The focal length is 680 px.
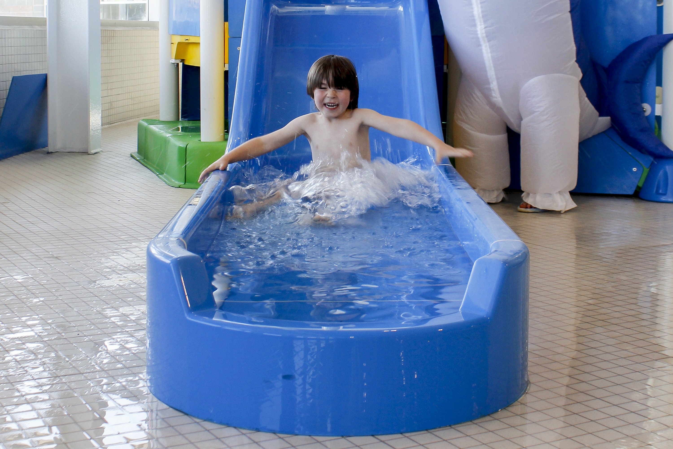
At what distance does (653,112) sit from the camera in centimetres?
354

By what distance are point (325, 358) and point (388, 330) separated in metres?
0.12

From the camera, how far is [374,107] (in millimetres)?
3053

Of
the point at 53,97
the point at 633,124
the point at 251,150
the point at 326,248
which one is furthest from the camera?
the point at 53,97

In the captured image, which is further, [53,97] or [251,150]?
[53,97]

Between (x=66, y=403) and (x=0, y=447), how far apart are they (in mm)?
174

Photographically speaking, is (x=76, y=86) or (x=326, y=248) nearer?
(x=326, y=248)

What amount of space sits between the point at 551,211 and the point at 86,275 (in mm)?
2142

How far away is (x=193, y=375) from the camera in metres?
1.29

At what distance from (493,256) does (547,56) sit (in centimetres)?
194

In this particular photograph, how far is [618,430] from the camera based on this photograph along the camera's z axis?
128 cm

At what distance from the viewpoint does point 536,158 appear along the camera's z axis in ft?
10.3

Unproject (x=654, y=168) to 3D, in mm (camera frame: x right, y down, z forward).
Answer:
(1636, -286, 3512)

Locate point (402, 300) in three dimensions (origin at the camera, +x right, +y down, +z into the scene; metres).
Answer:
(0.14, 0.16, 1.47)

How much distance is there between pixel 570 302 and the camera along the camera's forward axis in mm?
1997

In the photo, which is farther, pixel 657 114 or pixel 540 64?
pixel 657 114

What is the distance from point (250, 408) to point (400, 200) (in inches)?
47.5

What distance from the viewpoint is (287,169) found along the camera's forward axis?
2.78 meters

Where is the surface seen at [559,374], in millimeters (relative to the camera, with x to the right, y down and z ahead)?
(499, 336, 1523)

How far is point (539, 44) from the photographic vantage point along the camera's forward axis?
2.97 metres

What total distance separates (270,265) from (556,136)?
1.86m

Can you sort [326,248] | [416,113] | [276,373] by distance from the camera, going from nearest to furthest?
[276,373] < [326,248] < [416,113]

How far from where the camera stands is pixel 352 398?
122 centimetres
